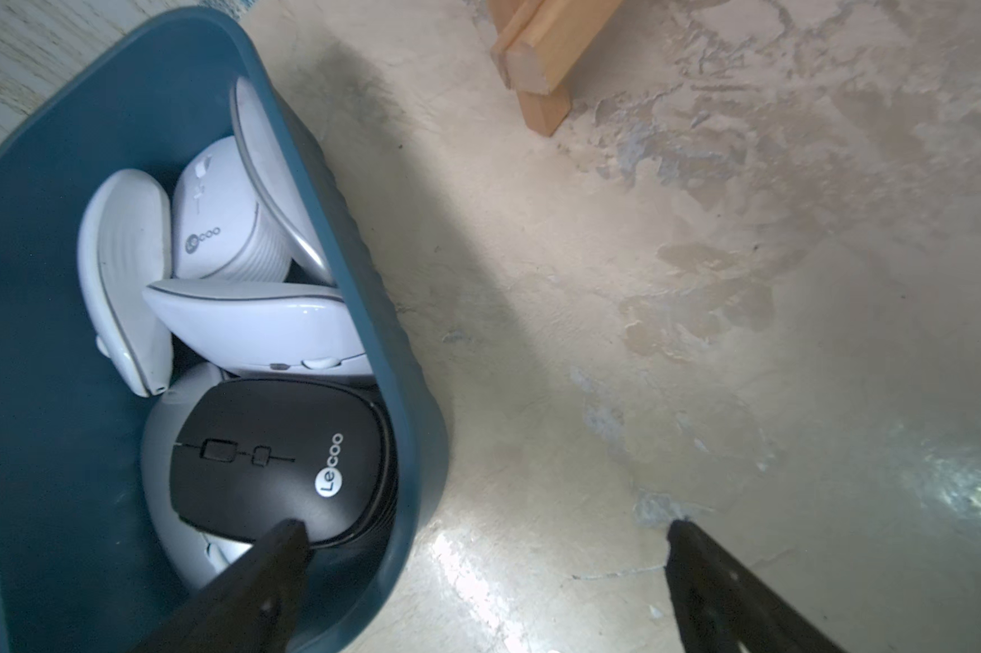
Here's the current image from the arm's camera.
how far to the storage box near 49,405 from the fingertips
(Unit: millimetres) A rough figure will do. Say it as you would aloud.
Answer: Two hundred twelve millimetres
